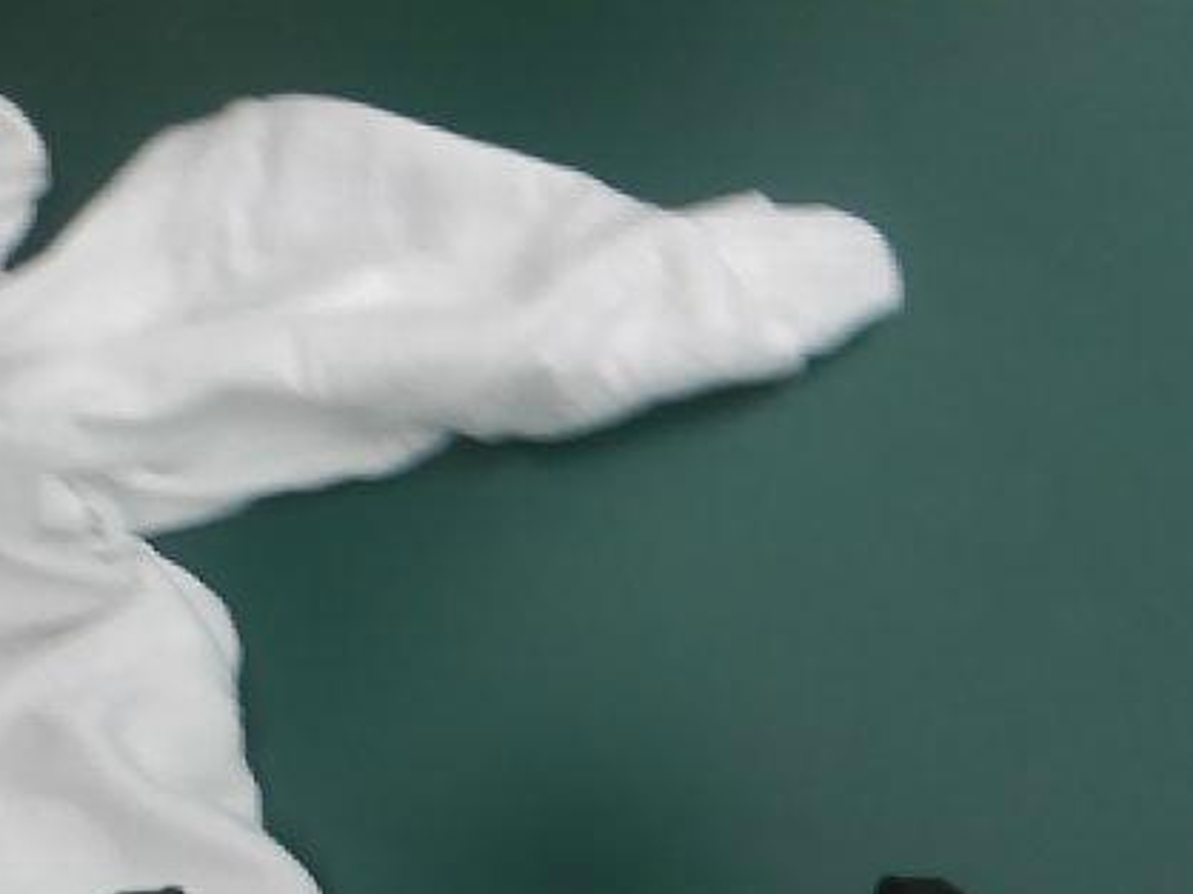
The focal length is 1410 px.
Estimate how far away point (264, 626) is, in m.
0.330
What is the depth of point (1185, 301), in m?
0.328
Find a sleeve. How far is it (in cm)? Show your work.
Pixel: (309, 292)
Edge pixels: (389, 114), (464, 434)
Span in pixels = √((464 − 389)² + (434 − 114)²) = 329 px
True span ≈ 8.2 cm
Depth = focal length × true span / span in pixels = 1410 × 8.2 / 329 = 35.1 cm
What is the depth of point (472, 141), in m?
0.344
